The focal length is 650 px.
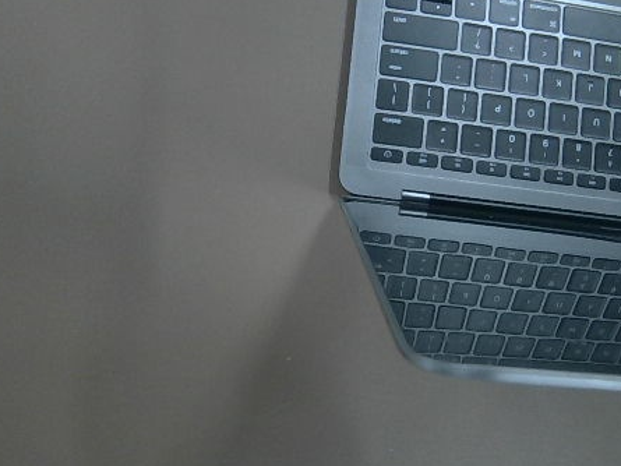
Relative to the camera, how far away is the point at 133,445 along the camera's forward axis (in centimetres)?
32.2

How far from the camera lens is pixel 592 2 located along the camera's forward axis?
0.353 meters

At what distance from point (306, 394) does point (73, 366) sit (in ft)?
0.373

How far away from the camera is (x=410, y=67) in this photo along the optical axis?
1.122ft

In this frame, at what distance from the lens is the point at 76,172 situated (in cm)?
33.2

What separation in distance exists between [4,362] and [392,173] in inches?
8.28

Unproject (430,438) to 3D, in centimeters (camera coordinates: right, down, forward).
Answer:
(6.2, 10.7, 33.3)

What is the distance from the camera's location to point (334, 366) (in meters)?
0.333

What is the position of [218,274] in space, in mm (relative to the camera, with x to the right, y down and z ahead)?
(-46, 21, 333)

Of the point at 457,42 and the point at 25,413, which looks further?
the point at 457,42

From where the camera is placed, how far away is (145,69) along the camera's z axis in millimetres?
339

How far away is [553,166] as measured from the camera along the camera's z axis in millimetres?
344

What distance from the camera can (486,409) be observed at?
13.26 inches

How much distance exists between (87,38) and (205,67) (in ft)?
0.198

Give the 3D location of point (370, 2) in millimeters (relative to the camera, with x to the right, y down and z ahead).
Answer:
(32, -123, 344)

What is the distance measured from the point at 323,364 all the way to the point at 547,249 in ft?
0.418

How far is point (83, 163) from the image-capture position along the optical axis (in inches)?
13.08

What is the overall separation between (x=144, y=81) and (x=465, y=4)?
0.574 ft

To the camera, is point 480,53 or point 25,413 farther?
point 480,53

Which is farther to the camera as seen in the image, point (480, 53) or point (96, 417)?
point (480, 53)

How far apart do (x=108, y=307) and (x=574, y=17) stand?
0.958 ft
